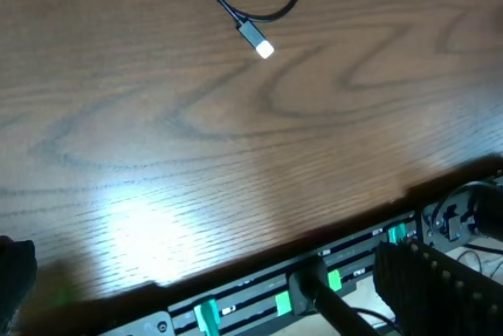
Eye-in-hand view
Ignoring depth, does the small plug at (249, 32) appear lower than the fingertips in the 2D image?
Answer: no
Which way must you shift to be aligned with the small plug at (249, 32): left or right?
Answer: right
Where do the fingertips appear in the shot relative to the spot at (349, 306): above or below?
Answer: above
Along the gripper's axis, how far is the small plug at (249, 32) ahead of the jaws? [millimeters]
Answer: 297 millimeters
